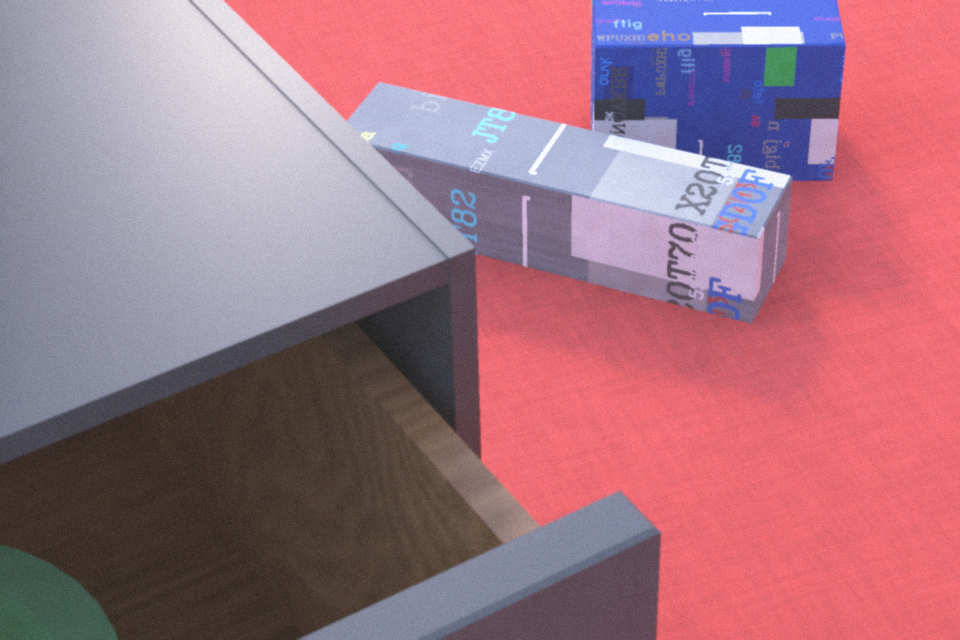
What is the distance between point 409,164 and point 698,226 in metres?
0.124

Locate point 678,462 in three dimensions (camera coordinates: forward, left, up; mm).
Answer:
(811, -73, -53)

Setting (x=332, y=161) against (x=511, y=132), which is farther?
(x=511, y=132)

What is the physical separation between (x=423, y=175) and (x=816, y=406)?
0.186 m

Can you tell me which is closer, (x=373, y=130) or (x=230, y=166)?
(x=230, y=166)

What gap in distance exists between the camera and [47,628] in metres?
0.475

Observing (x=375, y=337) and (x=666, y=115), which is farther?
(x=666, y=115)

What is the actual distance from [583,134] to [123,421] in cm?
34.7

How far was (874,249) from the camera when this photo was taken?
2.972ft

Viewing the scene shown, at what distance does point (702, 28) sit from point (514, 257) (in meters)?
0.123

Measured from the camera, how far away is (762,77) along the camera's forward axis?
0.908m

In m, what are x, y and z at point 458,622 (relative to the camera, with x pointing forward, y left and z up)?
(0.350, 0.003, -0.048)

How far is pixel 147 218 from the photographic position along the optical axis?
1.378 ft

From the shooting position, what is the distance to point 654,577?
1.218ft

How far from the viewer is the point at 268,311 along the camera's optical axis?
398 millimetres

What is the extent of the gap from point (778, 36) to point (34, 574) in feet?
1.644

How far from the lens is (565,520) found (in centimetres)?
36.6

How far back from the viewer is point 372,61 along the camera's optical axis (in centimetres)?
102.2

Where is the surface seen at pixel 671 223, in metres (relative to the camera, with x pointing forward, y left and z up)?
(0.856, -0.075, 0.038)

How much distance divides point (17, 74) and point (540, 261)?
454 millimetres

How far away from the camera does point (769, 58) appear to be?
90.2 cm
